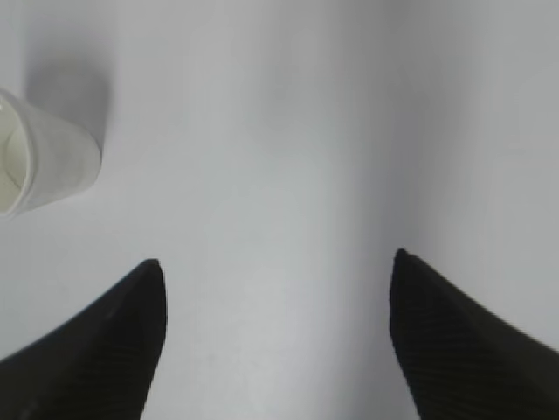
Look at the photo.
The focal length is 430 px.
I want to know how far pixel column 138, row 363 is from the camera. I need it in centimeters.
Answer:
9.7 cm
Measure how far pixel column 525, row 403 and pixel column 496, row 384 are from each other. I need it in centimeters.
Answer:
0.7 cm
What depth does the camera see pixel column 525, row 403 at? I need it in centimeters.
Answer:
6.6 cm
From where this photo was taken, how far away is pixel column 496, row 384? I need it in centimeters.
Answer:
7.3 cm
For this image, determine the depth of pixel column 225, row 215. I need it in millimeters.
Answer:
303 mm
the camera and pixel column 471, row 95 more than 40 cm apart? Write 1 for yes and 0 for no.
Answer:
0
